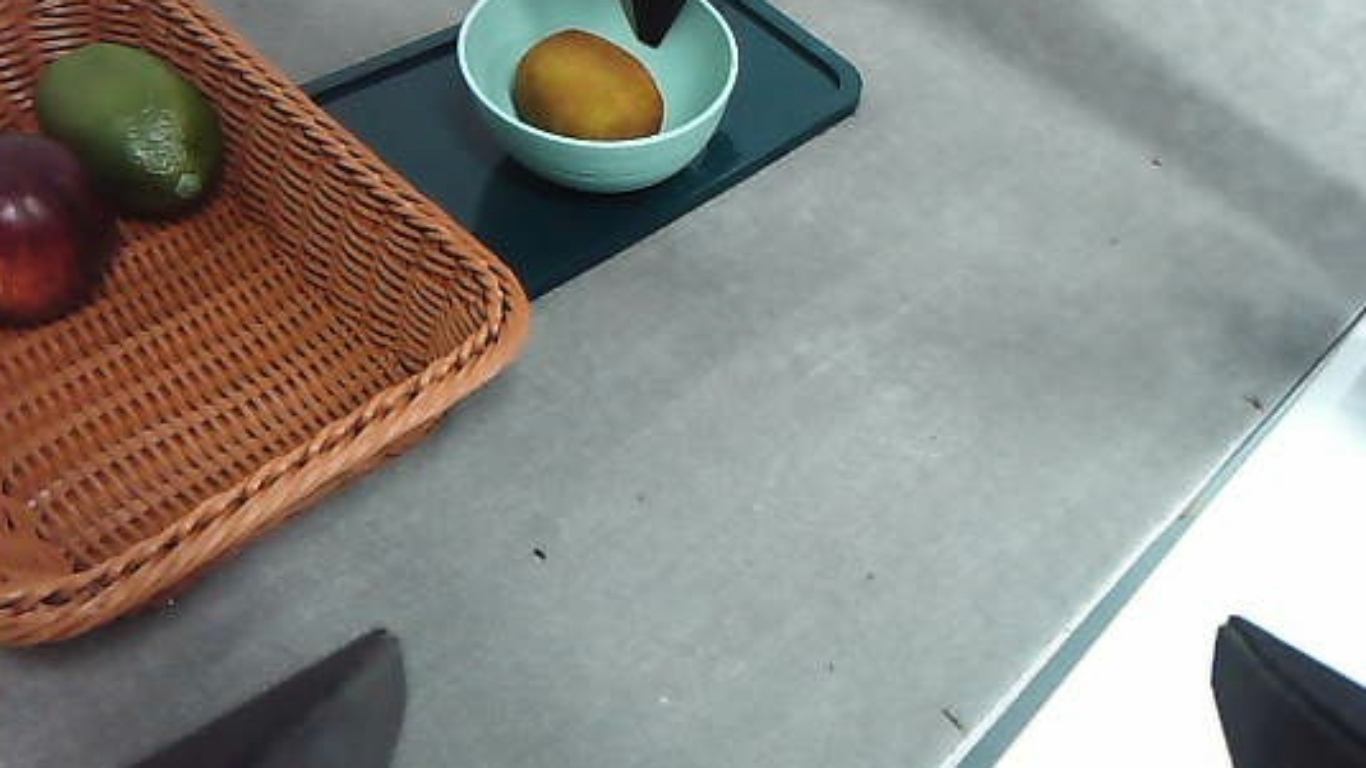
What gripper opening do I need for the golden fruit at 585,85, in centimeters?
6.3 centimeters
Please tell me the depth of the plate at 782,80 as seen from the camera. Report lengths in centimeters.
60.7 centimeters
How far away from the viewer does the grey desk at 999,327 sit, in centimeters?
52.5 centimeters
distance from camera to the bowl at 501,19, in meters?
0.526 meters
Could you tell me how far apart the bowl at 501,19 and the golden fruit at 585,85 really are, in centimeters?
5.5 centimeters
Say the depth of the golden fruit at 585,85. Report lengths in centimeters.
51.0 centimeters
